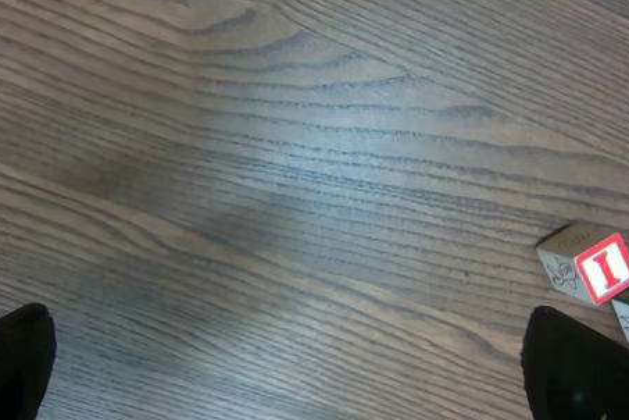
From the viewpoint of this photo, the pale wooden block at pixel 583,253 is 23.5 cm away.
Measured against the claw, the pale wooden block at pixel 583,253 lies right.
